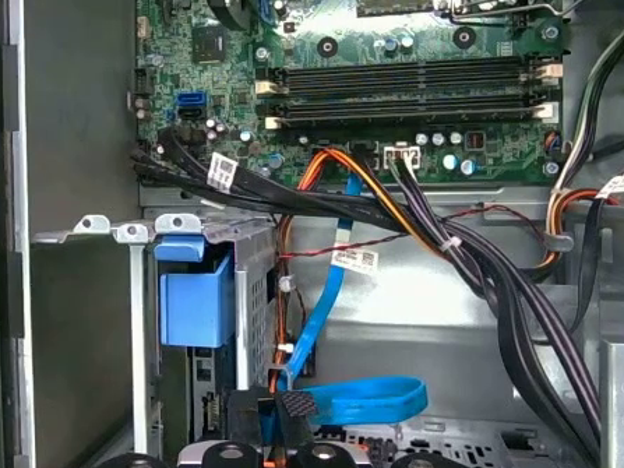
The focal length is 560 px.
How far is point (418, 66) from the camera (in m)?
0.31
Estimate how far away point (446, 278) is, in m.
0.33
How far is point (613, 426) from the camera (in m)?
0.16
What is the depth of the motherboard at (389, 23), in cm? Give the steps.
Actual size ≈ 24.5 cm
Edge pixels: (137, 23), (564, 23)
Size in the image = 564 - 137 = 427 px
Depth = focal length · actual size / size in the image = 560 · 24.5 / 427 = 32.1 cm
